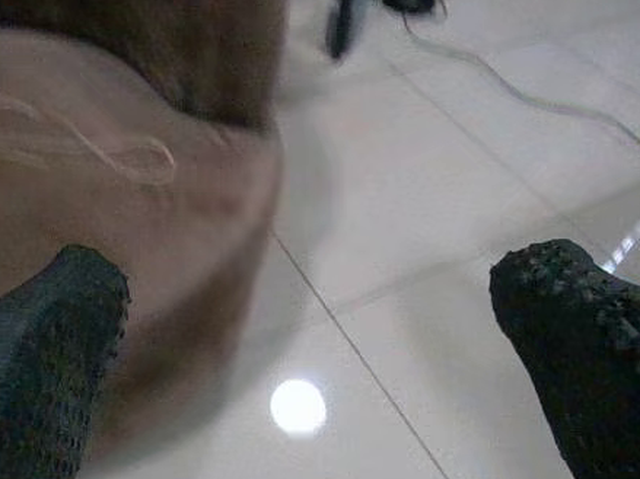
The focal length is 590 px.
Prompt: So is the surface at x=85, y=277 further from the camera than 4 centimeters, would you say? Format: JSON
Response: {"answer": true}

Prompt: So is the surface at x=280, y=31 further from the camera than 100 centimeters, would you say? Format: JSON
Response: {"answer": false}

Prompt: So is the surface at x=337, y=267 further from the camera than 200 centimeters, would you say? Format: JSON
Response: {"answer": false}

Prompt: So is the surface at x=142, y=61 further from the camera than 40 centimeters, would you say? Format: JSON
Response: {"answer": true}

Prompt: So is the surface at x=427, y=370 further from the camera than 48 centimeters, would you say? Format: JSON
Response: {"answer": true}

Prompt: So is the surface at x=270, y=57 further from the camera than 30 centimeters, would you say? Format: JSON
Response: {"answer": true}

